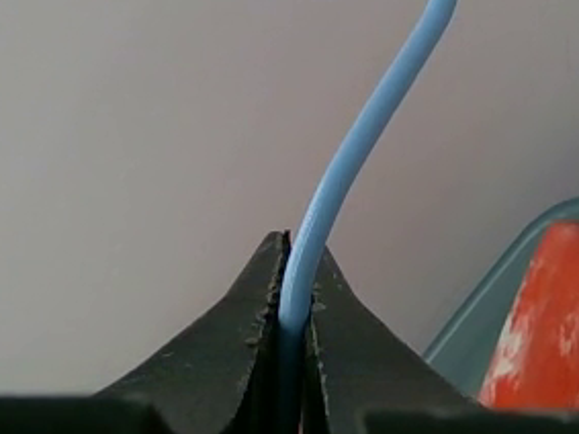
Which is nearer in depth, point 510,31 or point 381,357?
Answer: point 381,357
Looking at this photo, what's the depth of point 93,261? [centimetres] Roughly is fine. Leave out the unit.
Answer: 65
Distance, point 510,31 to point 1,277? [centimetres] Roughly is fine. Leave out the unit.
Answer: 48
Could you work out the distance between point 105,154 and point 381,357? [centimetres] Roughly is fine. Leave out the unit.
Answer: 56
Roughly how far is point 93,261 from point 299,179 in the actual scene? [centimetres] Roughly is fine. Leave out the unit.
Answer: 18
